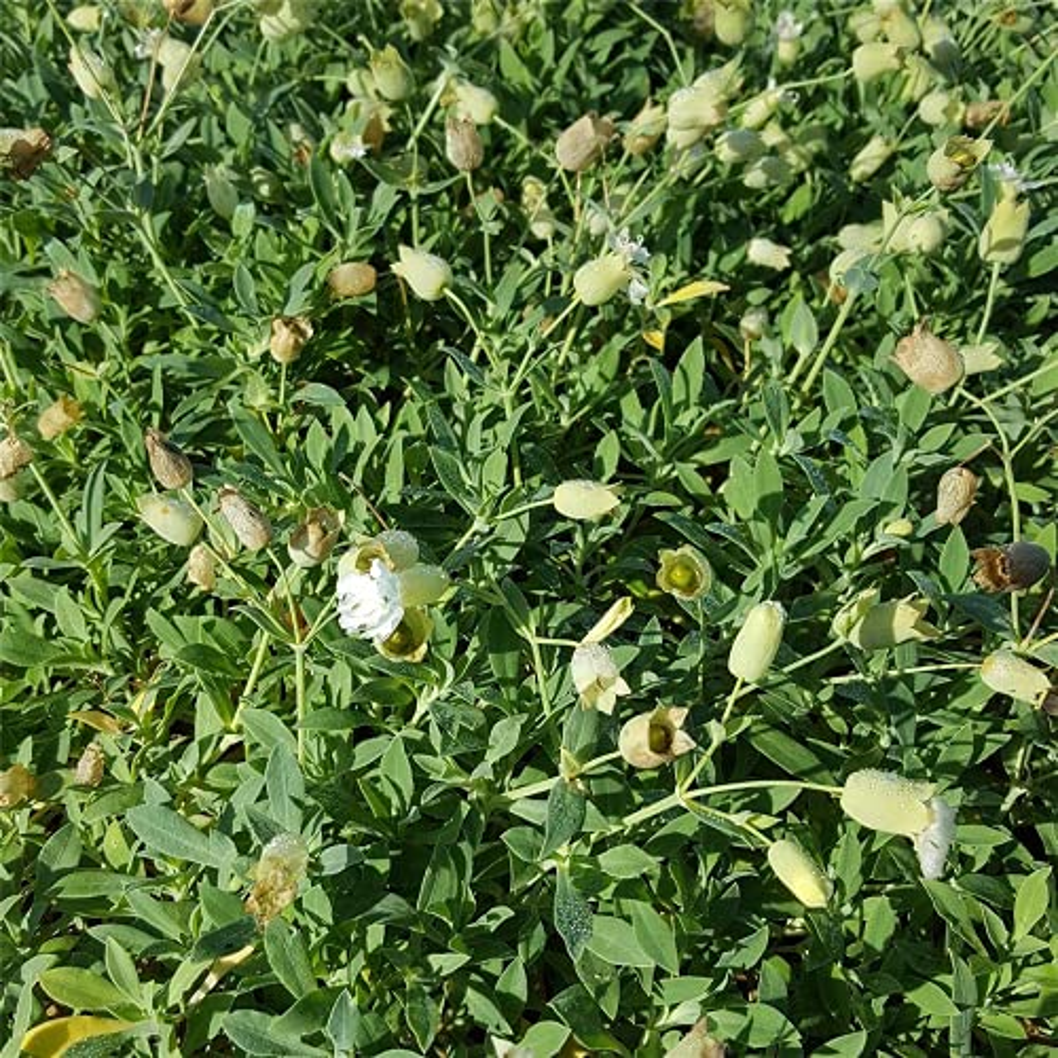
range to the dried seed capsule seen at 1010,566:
42.2 centimeters
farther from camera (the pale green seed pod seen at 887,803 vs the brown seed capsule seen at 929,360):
The brown seed capsule
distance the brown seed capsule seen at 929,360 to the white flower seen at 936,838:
12.1 centimeters
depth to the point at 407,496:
46.8 centimeters
